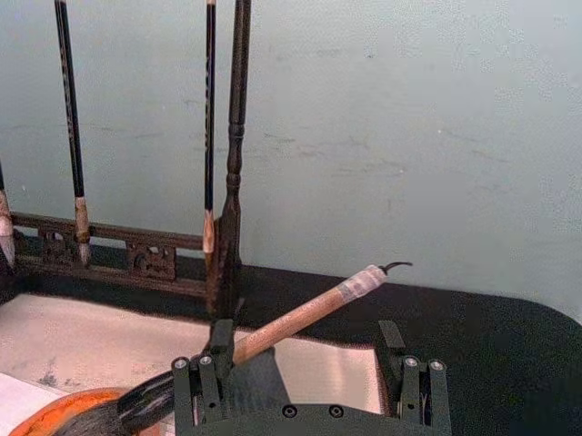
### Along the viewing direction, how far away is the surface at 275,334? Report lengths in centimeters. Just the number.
22.9

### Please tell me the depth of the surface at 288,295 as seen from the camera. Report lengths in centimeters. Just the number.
43.9

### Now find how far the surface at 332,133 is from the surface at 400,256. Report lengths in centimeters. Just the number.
19.0

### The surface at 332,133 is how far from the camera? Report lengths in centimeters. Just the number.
44.7

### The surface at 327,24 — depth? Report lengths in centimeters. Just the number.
41.0

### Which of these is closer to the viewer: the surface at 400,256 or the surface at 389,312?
surface at 389,312

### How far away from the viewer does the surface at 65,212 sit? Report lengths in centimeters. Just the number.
54.2

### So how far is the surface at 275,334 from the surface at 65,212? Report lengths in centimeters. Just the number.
46.5

